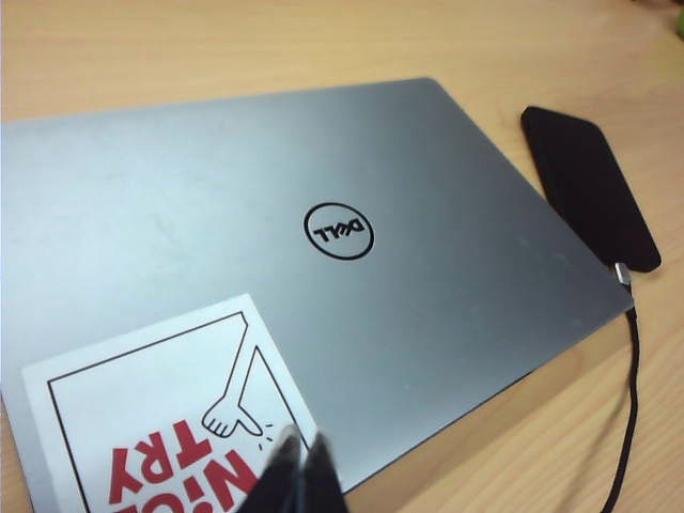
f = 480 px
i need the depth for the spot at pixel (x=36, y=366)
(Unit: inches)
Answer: 7.1
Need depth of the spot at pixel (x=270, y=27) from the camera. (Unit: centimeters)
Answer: 40.5
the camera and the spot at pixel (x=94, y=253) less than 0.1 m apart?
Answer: No.
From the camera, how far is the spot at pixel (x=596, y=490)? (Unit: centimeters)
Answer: 24.6
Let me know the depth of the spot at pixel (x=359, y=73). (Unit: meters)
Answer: 0.404
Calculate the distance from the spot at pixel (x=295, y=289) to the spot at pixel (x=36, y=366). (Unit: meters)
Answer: 0.108
